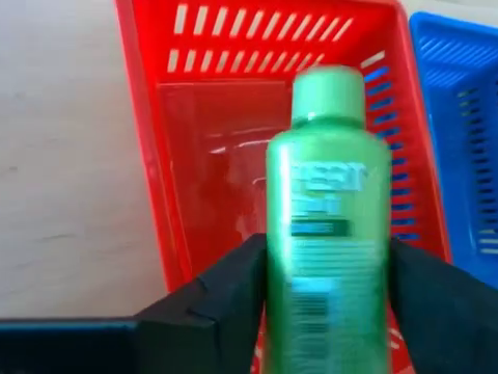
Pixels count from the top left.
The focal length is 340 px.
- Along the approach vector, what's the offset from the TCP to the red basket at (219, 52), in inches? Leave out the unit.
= 2.3
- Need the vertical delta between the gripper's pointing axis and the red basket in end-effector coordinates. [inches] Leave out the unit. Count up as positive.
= 2.4
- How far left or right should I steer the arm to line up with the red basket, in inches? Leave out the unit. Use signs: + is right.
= -1.7
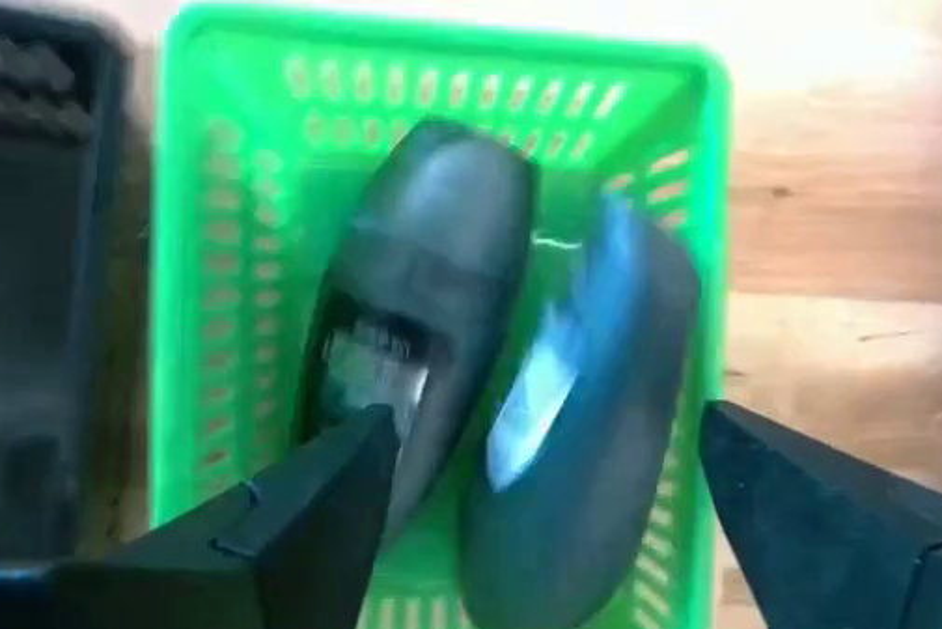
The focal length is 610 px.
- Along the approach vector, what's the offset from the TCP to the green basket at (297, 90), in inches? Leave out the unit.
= 1.9
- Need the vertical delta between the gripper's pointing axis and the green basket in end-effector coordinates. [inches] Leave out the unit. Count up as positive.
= 2.4
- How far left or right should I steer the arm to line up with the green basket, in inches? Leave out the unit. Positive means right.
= -2.2
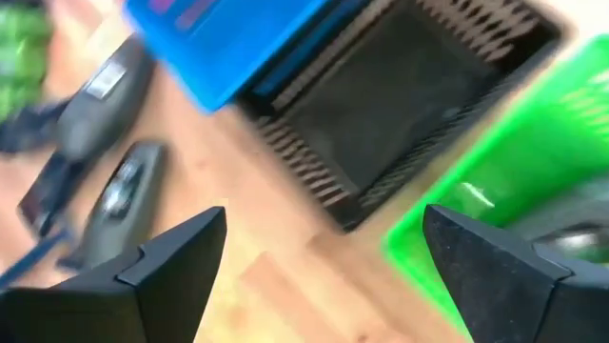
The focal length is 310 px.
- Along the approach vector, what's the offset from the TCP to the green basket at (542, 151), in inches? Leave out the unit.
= 3.7
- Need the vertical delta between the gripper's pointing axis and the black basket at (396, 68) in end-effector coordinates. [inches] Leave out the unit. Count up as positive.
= 1.9
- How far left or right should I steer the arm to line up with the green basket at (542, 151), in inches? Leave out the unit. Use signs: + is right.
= 5.6
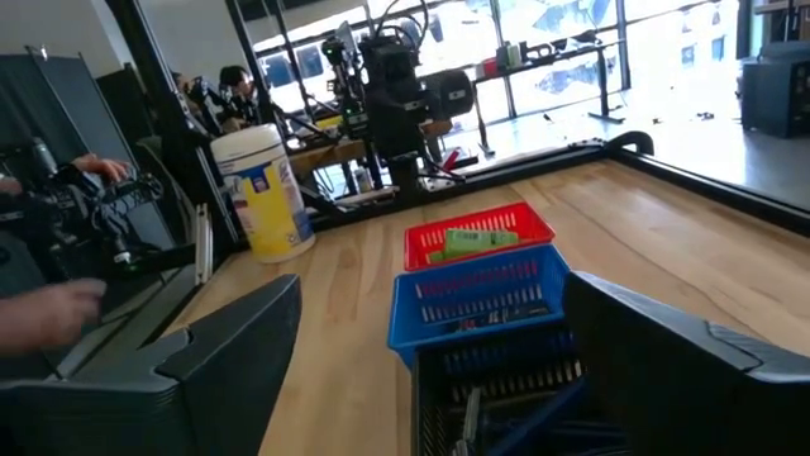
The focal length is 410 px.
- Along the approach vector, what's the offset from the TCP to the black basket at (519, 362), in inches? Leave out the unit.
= 6.0
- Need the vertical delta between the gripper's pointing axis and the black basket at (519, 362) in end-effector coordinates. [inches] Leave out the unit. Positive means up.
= -5.7
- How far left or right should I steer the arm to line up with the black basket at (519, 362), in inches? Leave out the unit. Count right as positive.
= 2.9
